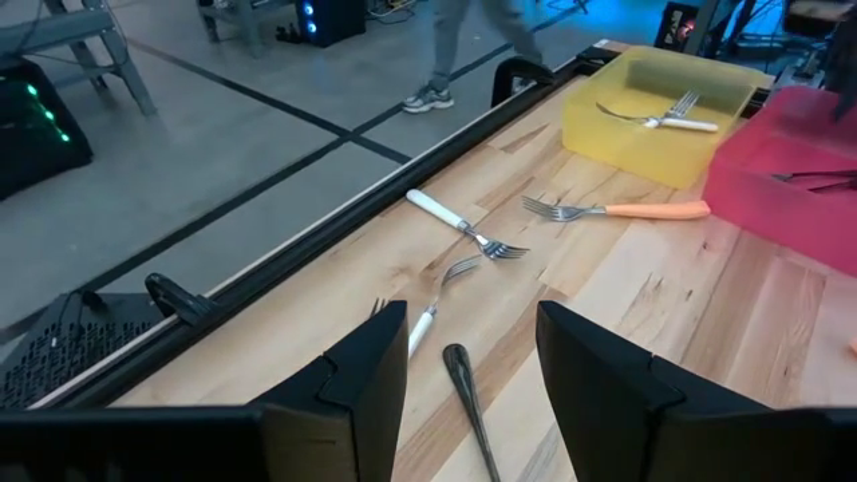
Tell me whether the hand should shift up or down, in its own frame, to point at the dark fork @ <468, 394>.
Down.
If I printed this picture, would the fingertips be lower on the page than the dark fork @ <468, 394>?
No.
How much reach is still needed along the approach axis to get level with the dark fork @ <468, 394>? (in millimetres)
172mm.
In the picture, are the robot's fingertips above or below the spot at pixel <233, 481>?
Above.
